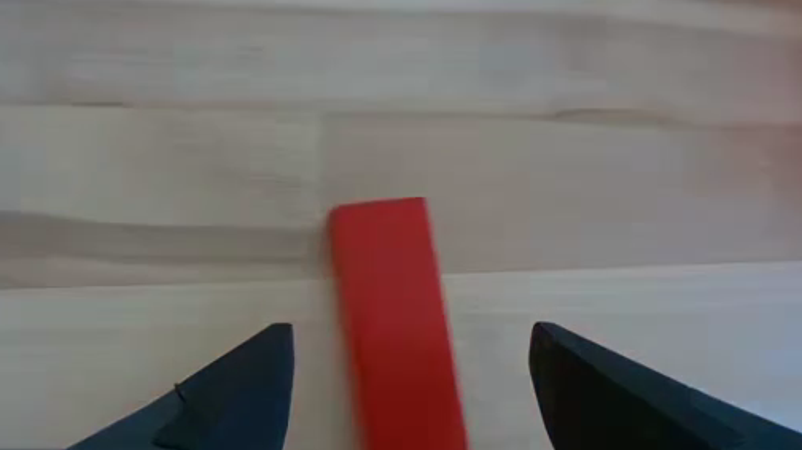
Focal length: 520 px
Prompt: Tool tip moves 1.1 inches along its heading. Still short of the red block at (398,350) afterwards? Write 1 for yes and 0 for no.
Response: 0

